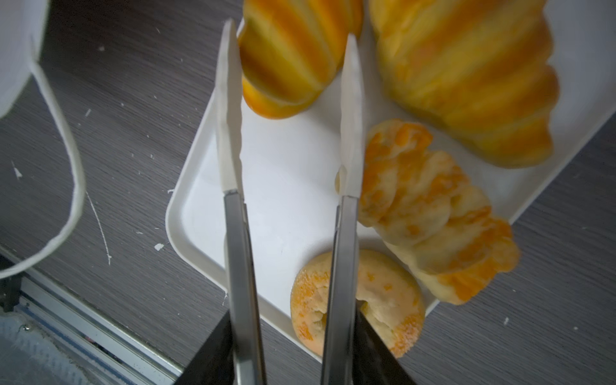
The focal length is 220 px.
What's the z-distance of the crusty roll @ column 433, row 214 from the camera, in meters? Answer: 0.115 m
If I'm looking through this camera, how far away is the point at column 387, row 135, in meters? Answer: 0.118 m
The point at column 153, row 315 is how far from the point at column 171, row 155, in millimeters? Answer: 171 mm
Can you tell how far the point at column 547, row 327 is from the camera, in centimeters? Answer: 15.9 cm
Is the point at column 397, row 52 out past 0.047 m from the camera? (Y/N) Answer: Y
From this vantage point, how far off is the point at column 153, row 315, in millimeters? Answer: 240 mm
